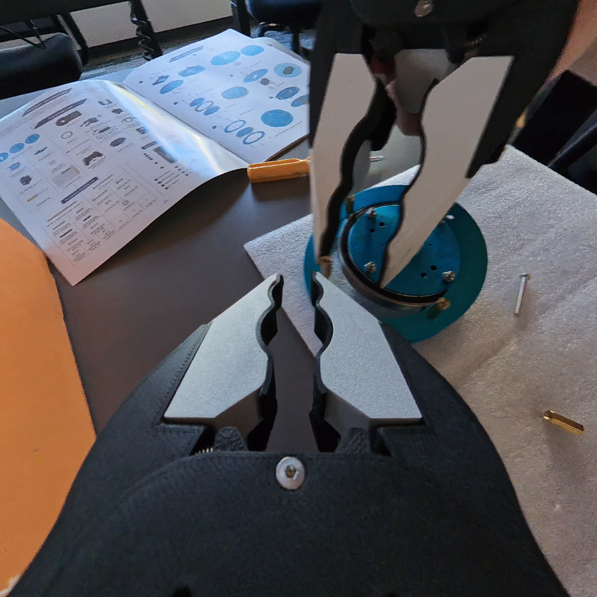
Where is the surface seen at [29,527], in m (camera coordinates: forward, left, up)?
(0.092, 0.098, -0.084)

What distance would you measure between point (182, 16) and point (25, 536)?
11.356ft

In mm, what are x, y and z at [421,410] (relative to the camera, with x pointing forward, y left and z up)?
(65, -32, -29)

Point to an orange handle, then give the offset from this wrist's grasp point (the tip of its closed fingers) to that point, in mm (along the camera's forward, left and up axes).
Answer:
[277, 169], offset (99, 20, 115)

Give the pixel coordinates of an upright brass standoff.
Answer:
(324, 266)

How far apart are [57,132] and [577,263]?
0.520m

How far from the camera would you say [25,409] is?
0.117 metres

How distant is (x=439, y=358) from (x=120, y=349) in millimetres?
219

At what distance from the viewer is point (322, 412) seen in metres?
0.078

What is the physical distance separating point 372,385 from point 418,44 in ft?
0.482

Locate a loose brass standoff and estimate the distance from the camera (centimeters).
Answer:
(563, 427), 13.9 centimeters

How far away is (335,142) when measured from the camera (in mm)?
128

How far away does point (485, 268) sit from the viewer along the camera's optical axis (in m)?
0.159

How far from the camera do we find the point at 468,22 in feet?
0.306

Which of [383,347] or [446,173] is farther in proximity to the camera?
[446,173]

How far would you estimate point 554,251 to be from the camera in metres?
0.202

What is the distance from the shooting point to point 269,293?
0.114 metres

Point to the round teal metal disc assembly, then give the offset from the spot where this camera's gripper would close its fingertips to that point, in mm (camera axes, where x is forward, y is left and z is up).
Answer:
(465, 258), offset (13, -111, 12)

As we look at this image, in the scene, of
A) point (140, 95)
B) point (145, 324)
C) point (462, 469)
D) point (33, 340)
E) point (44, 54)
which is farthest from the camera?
point (44, 54)

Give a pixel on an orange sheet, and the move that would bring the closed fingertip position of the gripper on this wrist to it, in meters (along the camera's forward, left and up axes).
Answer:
(29, 371), offset (-0.022, 0.141, -0.053)

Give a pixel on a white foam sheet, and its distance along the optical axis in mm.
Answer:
[532,355], 163 mm

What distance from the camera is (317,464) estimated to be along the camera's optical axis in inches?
2.02
